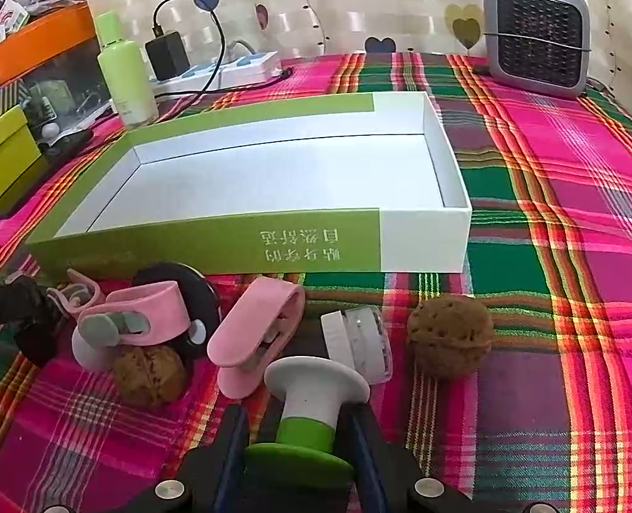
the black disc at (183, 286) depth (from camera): 0.143 m
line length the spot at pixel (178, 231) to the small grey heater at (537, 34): 0.396 m
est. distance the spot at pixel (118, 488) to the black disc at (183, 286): 0.083 m
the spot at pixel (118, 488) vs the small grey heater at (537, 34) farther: the small grey heater at (537, 34)
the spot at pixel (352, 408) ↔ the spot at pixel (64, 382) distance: 0.140 m
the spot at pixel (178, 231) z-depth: 0.167 m
